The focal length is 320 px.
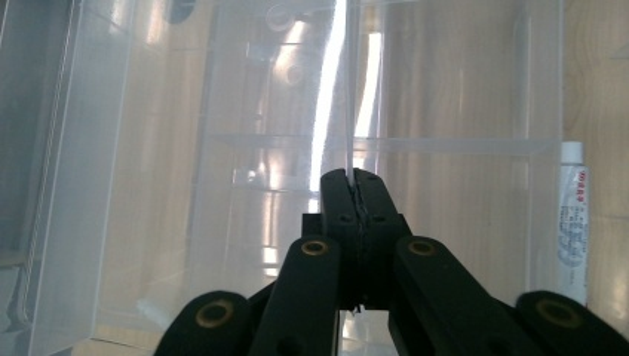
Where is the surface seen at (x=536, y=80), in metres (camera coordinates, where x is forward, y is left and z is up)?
(0.253, -0.175, 0.077)

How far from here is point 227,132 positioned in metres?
0.316

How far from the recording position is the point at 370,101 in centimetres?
29.0

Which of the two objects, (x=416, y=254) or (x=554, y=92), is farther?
(x=554, y=92)

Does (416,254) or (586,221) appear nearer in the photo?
(416,254)

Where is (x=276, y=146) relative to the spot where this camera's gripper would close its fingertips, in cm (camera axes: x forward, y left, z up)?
(18.6, 4.5, 3.7)

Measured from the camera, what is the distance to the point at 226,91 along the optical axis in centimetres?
31.9

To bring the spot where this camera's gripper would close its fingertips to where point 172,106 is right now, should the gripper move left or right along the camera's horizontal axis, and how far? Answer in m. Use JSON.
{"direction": "left", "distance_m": 0.158}

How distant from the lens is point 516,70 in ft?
0.845

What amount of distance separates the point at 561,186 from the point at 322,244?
22.9 cm

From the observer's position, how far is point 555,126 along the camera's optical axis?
0.810 feet

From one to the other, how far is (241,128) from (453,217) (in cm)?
20.7

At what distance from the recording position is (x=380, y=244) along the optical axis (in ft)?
0.261

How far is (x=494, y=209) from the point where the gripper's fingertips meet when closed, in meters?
0.194

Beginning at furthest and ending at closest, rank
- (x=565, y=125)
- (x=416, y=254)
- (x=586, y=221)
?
(x=565, y=125), (x=586, y=221), (x=416, y=254)

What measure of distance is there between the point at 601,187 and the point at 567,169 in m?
0.038

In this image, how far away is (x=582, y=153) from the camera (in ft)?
0.743

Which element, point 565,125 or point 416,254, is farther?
point 565,125

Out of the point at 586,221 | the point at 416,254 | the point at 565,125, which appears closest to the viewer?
the point at 416,254

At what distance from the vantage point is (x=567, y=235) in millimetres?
224

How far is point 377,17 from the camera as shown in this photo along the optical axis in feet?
0.966

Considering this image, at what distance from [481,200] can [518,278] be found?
64 mm

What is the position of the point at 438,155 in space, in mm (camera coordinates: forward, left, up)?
(270, -104, 20)

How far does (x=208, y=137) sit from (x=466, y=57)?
0.810ft

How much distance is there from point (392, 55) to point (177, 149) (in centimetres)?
22.9

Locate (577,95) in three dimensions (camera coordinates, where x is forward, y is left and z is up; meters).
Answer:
(0.244, -0.201, 0.063)

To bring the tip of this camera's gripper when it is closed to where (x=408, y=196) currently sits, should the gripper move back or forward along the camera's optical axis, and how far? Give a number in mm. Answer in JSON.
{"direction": "forward", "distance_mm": 160}
